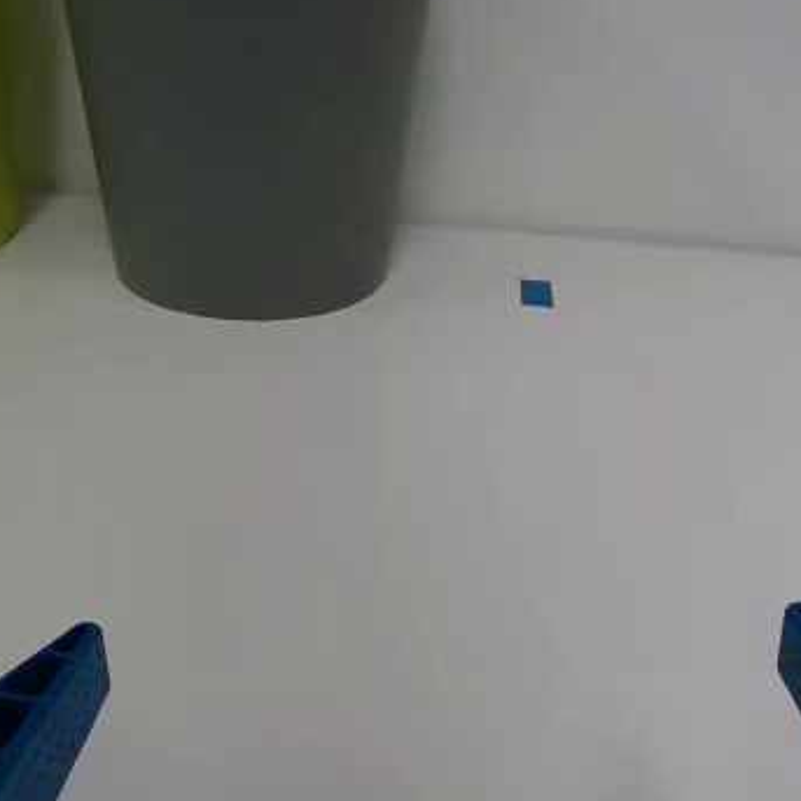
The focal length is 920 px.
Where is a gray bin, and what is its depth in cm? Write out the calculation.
Pixel: (248, 59)
Edge pixels: (73, 54), (417, 86)
Size in the image = sqrt((417 - 73)^2 + (86 - 54)^2) = 345 px
Actual size ≈ 17.1 cm
Distance = focal length * actual size / size in the image = 920 * 17.1 / 345 = 45.6 cm
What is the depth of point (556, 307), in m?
0.53
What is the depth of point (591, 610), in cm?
30.9
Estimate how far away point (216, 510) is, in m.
0.34
